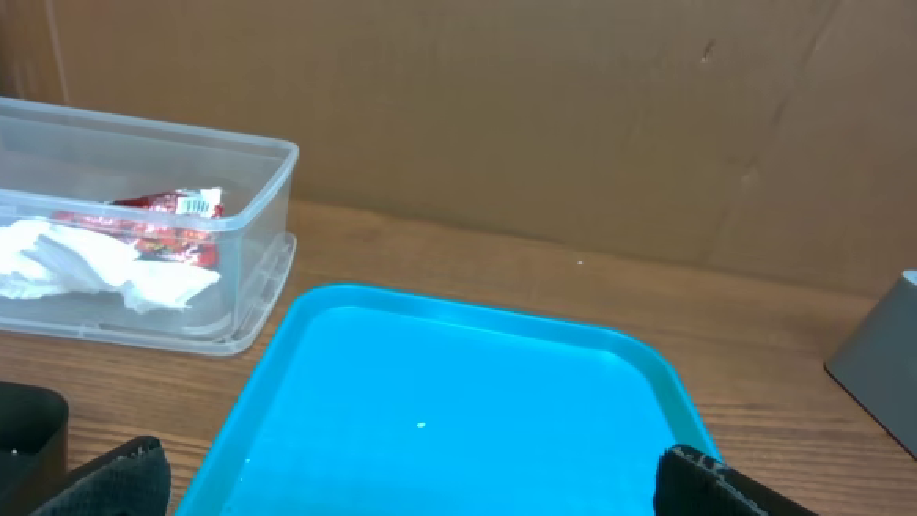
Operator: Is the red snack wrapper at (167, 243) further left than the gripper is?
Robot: Yes
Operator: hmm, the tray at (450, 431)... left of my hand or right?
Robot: Easy: right.
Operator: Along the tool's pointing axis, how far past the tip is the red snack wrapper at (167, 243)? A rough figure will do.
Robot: I'd say 23 centimetres.
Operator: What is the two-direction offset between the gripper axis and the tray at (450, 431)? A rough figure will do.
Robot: In the gripper frame, pointing the fingers straight at the tray at (450, 431) calls for a shift of 2 centimetres to the right and 16 centimetres down.
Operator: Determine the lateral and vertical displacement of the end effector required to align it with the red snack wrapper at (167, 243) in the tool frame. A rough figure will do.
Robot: Move 16 centimetres to the left and 4 centimetres down.
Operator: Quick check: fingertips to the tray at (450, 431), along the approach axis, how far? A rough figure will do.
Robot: It's 18 centimetres.
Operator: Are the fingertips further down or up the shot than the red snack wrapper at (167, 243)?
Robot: The fingertips are further down in the shot.
